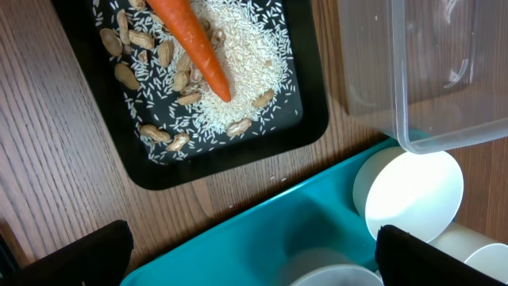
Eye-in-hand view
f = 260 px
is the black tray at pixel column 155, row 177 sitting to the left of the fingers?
Yep

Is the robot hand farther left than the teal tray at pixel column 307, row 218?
Yep

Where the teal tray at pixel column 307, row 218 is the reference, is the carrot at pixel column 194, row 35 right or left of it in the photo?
Left

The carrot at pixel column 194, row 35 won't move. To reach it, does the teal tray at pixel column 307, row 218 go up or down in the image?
Up

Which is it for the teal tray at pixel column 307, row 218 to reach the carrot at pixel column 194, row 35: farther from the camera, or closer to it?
Closer

